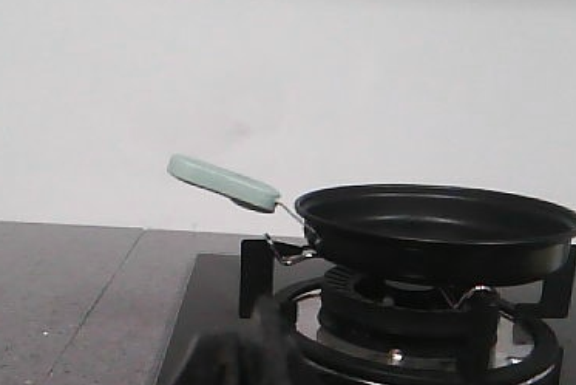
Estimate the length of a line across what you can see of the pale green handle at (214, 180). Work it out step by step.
True size ≈ 6.3 cm
Endpoints: (168, 164), (277, 203)
Size in the image = sqrt((277 - 168)^2 + (203 - 164)^2) = 116 px
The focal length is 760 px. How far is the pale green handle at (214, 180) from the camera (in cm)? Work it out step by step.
Depth = focal length * true size / size in the image = 760 * 6.3 / 116 = 41.3 cm
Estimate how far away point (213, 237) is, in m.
0.724
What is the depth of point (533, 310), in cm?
50.2
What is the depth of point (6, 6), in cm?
70.0
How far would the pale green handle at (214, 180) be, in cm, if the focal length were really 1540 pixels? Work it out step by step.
Depth = focal length * true size / size in the image = 1540 * 6.3 / 116 = 83.6 cm
